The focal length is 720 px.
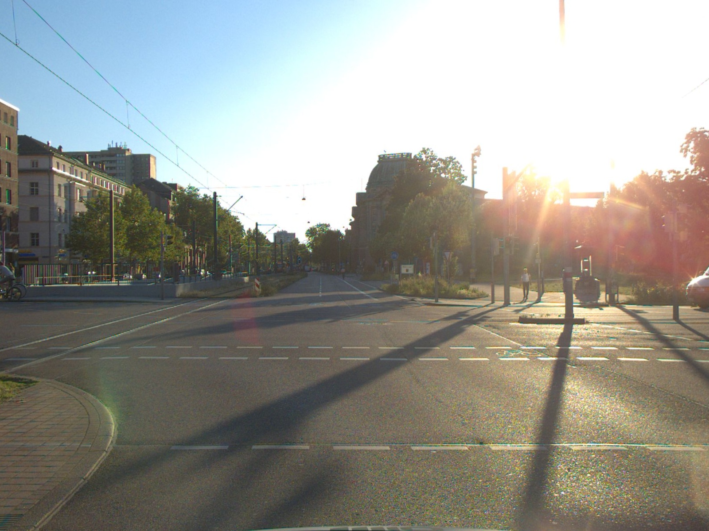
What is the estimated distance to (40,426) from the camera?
22.7 ft

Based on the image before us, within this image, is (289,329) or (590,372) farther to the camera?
(289,329)

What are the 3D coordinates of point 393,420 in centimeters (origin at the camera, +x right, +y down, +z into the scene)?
(39, 151, 730)

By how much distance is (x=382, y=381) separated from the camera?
32.7ft

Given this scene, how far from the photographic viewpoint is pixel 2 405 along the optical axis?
798 cm

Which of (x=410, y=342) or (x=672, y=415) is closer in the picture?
(x=672, y=415)

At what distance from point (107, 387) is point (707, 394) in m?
7.70

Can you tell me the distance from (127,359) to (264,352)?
7.97 ft

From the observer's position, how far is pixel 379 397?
8693 mm

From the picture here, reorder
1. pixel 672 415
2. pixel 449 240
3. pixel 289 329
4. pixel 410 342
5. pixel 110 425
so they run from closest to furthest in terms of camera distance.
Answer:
1. pixel 110 425
2. pixel 672 415
3. pixel 410 342
4. pixel 289 329
5. pixel 449 240

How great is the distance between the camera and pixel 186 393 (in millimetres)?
8893

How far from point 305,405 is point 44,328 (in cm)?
1334

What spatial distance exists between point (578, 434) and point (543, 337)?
378 inches

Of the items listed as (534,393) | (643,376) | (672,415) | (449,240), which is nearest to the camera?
(672,415)

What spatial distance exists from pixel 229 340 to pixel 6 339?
210 inches

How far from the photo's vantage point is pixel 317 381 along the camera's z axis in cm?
992

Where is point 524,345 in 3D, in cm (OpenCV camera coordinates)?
(346, 155, 1460)

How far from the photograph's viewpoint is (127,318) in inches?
928

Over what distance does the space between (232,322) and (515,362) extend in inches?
421

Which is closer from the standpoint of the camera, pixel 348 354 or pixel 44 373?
pixel 44 373

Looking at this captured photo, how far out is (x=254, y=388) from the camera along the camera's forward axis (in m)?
9.25

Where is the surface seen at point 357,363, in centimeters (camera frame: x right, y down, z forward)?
(5, 156, 1199)

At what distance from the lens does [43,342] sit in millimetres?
15692
